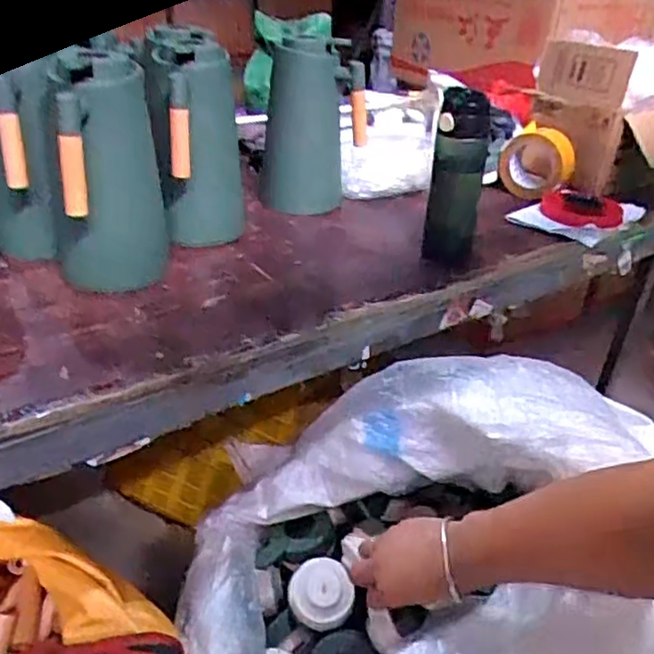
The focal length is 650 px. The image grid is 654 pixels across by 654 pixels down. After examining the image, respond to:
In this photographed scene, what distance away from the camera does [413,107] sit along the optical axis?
1.358 meters

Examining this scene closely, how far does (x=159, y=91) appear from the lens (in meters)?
0.801

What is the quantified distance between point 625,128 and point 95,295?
90.8 centimetres

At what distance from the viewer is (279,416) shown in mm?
1062

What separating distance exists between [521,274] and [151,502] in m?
0.774

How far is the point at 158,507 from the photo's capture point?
1.210m

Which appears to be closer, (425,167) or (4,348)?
(4,348)

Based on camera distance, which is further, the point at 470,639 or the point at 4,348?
the point at 4,348

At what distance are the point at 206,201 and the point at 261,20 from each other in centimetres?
94.7

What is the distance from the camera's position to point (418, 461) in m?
0.655

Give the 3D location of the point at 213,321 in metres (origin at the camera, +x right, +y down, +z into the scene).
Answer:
(-0.127, -0.006, 0.731)

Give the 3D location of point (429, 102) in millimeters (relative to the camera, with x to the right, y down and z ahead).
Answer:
(214, -473, 1369)

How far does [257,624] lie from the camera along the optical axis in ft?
2.121

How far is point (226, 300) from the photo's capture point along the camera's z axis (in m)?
0.777

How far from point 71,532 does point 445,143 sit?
2.651 feet

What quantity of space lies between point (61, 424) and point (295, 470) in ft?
0.833

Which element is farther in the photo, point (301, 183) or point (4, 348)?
point (301, 183)

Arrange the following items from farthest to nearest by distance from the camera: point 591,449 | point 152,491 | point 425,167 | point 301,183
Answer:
point 301,183
point 152,491
point 425,167
point 591,449

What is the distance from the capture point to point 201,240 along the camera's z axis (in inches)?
35.16

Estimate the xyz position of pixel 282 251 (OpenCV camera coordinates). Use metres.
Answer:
(-0.064, -0.107, 0.924)

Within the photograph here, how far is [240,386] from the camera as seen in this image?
2.264 ft

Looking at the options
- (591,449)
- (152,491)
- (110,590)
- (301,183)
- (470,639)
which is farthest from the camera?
(301,183)

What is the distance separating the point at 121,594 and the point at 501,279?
59.1 cm
